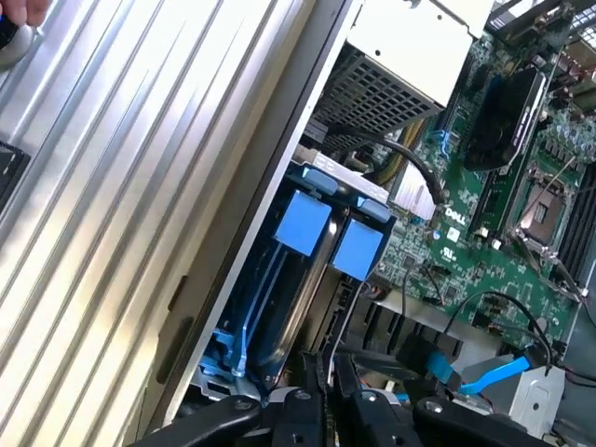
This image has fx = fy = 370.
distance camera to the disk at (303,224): 176 mm
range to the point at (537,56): 323 mm
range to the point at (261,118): 321 mm
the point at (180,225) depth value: 314 mm
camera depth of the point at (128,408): 300 mm
